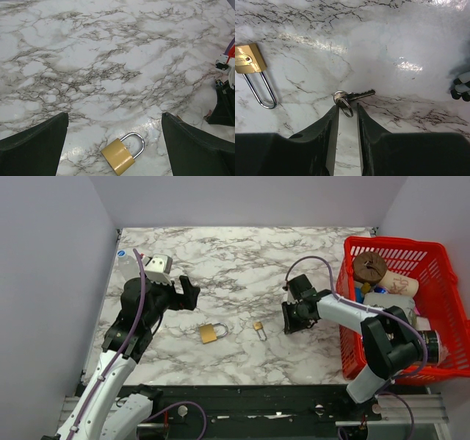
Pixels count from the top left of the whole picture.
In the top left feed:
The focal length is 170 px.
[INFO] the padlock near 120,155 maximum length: 10 cm.
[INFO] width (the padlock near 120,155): 7 cm.
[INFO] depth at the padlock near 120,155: 36 cm.
